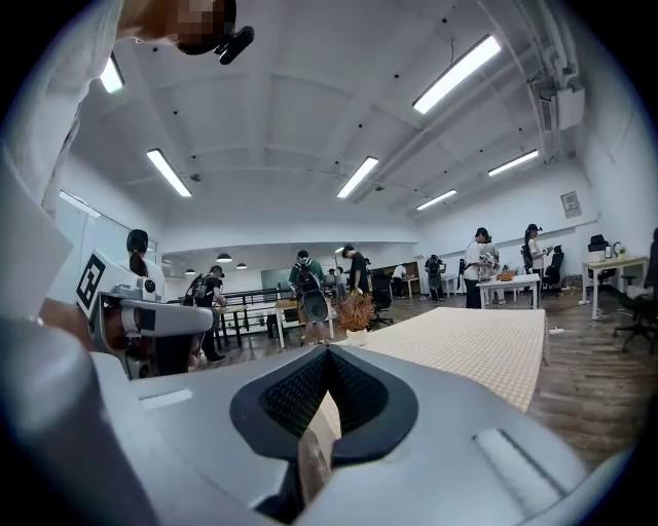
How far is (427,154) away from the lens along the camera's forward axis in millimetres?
2546

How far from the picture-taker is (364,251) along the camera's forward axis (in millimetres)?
6323

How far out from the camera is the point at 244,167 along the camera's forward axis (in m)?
2.047

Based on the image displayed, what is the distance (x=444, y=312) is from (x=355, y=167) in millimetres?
3466

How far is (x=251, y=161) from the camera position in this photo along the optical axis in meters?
2.628

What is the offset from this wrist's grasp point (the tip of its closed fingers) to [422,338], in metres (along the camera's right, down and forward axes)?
(0.471, 0.310, 0.559)

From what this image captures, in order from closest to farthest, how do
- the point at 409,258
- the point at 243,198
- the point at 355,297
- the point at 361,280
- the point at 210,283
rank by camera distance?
1. the point at 355,297
2. the point at 210,283
3. the point at 361,280
4. the point at 243,198
5. the point at 409,258

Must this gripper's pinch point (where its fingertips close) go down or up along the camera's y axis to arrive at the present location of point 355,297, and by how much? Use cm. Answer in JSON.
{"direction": "down", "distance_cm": 11.2}

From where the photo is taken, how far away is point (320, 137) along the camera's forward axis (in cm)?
234.9

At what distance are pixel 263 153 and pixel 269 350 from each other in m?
3.615

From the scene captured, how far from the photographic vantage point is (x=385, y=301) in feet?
9.941

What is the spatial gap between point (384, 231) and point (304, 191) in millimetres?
2739

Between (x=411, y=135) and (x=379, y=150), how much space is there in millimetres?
705

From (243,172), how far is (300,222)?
181.2 centimetres

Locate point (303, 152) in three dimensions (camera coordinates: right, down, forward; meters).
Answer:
(-0.494, -2.240, 2.645)

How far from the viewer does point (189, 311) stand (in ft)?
0.362

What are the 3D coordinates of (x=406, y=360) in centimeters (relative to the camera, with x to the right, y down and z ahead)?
(30.0, 36.4, 50.9)

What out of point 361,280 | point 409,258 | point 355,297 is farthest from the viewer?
point 409,258

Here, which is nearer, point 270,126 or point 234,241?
point 270,126

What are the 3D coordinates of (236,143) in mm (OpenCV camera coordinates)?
(-1637, -2189, 2098)

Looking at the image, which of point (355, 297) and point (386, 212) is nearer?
point (355, 297)

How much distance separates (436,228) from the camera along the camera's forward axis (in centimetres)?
463.2

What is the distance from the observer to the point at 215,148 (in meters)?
2.045

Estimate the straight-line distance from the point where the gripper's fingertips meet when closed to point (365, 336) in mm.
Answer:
706

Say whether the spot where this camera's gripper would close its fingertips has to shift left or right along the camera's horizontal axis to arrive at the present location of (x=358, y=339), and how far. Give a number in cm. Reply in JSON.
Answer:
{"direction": "right", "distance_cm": 14.8}

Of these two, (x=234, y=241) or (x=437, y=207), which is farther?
(x=437, y=207)

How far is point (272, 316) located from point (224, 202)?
2.962 m
